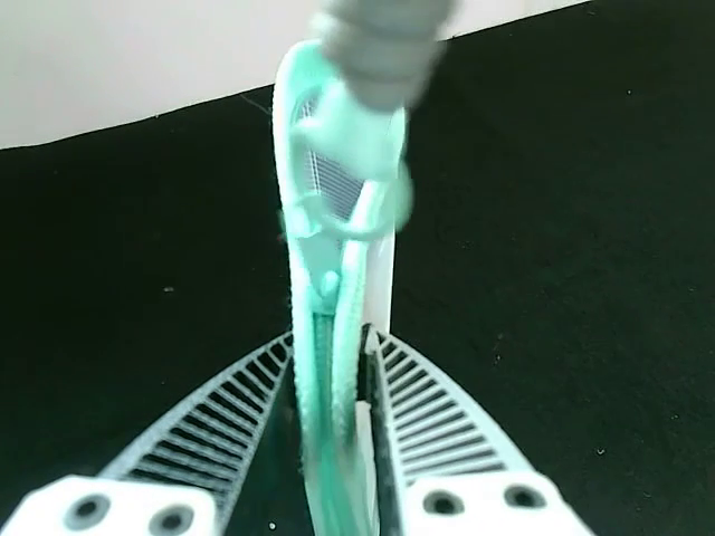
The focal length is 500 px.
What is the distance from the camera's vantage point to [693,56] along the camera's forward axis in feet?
1.538

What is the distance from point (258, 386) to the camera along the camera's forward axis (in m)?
0.115

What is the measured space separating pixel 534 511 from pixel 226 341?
0.279 meters

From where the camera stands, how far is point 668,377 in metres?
0.296

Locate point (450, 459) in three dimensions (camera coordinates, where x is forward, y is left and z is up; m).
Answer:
(0.088, -0.017, -0.032)

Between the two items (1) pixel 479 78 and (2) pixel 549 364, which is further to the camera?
(1) pixel 479 78

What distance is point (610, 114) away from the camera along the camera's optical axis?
430 millimetres

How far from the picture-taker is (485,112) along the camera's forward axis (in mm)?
442

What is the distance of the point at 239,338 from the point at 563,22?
0.453 metres

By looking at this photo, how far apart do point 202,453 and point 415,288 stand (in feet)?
0.856

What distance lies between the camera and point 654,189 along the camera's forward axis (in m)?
0.378

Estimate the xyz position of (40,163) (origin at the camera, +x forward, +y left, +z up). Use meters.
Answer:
(0.441, 0.273, 0.096)

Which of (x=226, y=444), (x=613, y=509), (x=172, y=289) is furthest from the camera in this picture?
(x=172, y=289)

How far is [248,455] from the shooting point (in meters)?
0.094

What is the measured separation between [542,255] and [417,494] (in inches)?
11.96

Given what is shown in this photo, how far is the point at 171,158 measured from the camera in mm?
434

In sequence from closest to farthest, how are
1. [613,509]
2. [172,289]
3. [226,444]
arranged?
[226,444] < [613,509] < [172,289]

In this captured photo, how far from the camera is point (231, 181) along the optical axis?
41.3 cm

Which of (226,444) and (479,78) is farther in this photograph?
(479,78)

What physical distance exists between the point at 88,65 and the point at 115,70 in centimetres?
2.0

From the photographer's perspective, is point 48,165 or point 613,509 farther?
point 48,165

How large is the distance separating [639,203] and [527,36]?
0.760 feet

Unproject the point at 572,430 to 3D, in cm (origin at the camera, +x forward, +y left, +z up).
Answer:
(28.3, -12.2, -8.7)
